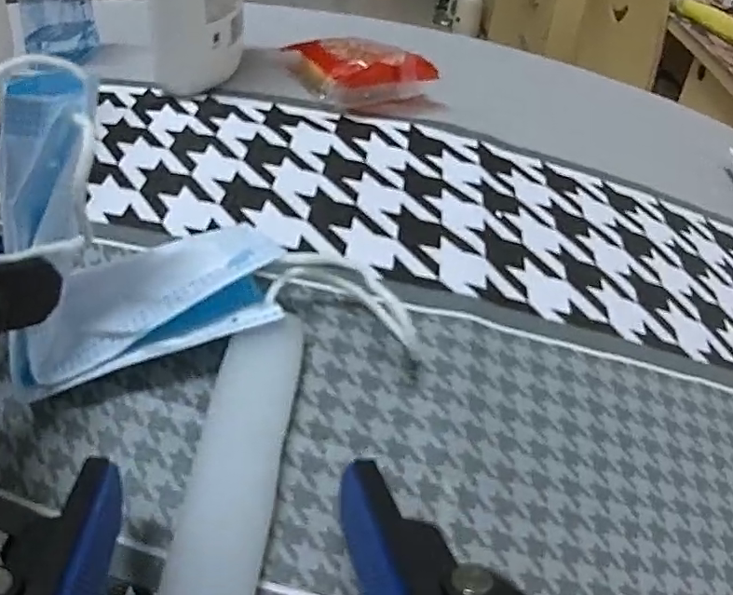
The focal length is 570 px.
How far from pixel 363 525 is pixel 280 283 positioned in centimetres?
10.7

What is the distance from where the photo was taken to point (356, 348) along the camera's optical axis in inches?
7.18

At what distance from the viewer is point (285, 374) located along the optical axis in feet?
0.52

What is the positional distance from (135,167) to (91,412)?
0.416 ft

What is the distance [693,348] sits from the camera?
21.1cm

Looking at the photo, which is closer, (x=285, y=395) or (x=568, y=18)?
(x=285, y=395)

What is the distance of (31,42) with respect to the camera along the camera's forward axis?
0.29 m

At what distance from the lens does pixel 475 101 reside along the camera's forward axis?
322 millimetres

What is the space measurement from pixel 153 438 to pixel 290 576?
55mm

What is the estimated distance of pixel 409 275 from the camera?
0.689ft

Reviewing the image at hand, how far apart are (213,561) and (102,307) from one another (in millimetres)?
84

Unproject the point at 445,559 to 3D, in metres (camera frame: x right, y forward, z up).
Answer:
(0.014, 0.083, -0.041)

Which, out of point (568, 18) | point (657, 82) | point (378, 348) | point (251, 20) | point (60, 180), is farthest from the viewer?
point (568, 18)

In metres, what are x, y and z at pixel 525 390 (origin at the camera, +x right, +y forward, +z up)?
(0.054, 0.182, -0.030)

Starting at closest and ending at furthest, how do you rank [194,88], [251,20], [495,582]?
[495,582], [194,88], [251,20]

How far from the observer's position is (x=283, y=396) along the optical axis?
15.5 centimetres

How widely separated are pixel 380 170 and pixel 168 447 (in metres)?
0.16

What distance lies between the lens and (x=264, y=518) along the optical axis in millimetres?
131

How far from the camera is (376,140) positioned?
0.27 meters

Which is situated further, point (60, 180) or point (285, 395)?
point (285, 395)

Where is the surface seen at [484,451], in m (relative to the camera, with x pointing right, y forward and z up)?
(0.036, 0.163, -0.044)

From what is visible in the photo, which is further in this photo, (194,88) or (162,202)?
(194,88)

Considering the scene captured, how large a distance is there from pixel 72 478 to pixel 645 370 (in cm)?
19.9
